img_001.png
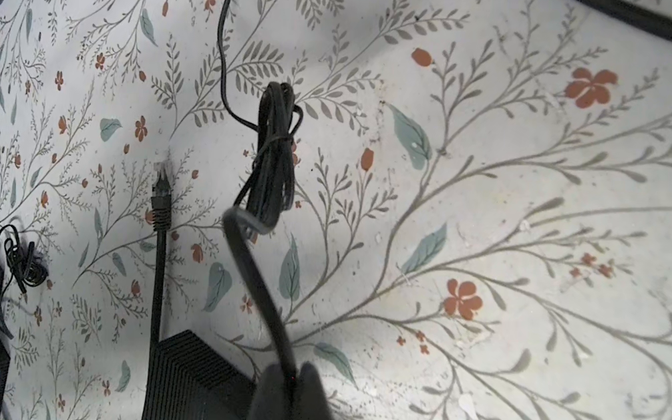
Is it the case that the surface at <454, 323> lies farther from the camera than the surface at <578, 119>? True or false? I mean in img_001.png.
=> True.
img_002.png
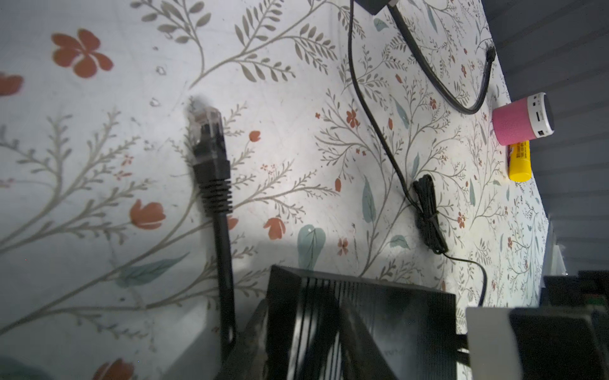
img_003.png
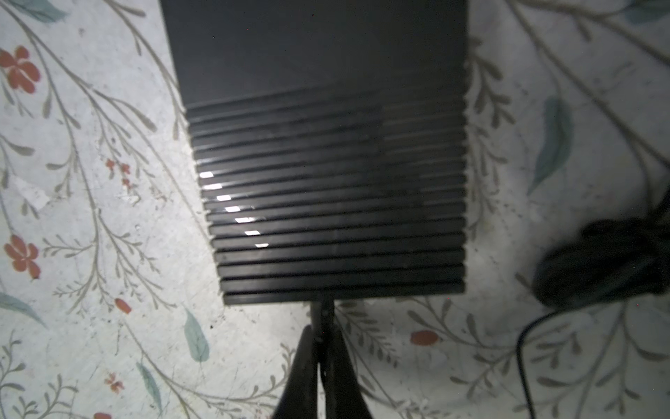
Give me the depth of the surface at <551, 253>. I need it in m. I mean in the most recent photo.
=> About 0.081 m.
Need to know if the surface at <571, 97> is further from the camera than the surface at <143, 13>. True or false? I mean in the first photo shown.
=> False.
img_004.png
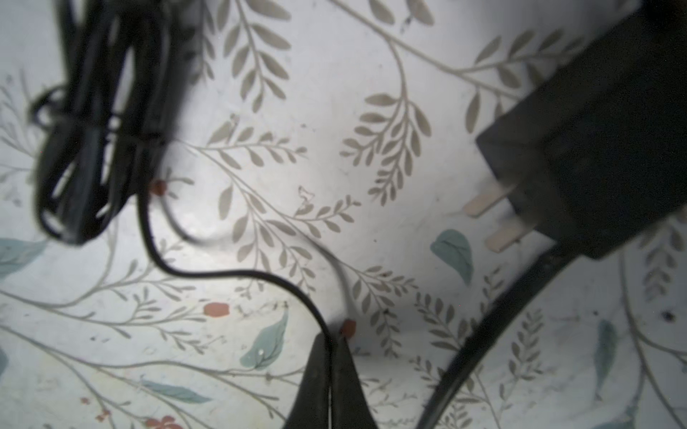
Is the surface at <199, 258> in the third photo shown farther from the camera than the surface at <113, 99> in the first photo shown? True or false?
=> False.
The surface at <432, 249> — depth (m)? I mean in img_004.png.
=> About 0.084 m.
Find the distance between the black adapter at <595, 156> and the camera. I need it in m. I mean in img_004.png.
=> About 0.050 m.
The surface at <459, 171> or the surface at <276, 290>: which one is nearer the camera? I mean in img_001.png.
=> The surface at <459, 171>.
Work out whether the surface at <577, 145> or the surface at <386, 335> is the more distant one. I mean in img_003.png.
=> The surface at <386, 335>.
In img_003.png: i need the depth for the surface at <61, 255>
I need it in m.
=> About 0.102 m.
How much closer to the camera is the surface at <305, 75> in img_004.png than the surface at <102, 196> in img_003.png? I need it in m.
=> 0.026 m.
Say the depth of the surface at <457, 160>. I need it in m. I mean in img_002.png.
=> About 0.255 m.
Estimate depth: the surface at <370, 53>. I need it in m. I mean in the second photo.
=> About 0.183 m.
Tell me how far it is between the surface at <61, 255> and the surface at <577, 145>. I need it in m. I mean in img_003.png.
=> About 0.199 m.
